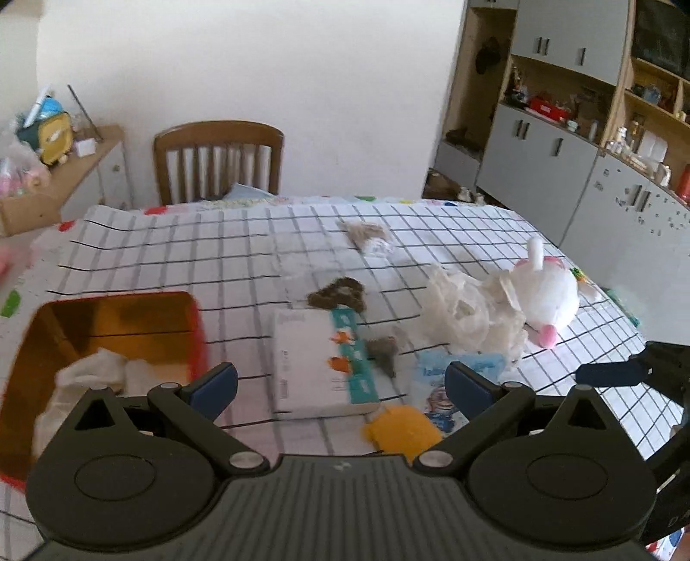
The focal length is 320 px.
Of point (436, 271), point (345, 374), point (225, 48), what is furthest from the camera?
point (225, 48)

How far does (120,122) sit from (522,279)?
1.209 metres

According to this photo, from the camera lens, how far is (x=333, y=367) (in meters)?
0.272

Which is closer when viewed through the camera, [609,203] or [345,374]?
[345,374]

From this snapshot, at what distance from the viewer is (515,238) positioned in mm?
576

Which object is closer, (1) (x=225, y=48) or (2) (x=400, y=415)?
(2) (x=400, y=415)

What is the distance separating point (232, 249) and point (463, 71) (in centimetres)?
313.7

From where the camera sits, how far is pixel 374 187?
1.372 m

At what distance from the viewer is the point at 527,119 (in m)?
1.889

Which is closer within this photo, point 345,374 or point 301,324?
point 345,374

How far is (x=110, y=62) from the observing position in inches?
25.36

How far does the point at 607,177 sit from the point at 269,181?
1.973m

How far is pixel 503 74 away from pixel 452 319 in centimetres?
297.9

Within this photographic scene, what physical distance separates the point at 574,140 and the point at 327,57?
1.730 metres

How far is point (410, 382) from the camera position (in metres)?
0.294

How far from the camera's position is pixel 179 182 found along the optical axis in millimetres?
993

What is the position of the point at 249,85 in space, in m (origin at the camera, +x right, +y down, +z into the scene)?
(-0.315, -0.687, 0.911)

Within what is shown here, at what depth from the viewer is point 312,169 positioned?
1215 millimetres

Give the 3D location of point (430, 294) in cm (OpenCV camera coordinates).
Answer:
(10.1, 0.8, 35.8)

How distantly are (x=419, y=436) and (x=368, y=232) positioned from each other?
0.984ft

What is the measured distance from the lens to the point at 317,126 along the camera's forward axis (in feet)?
3.615

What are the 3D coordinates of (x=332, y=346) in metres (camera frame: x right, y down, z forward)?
(-0.009, 0.054, 0.289)

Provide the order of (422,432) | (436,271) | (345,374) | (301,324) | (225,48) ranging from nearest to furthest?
1. (422,432)
2. (345,374)
3. (301,324)
4. (436,271)
5. (225,48)
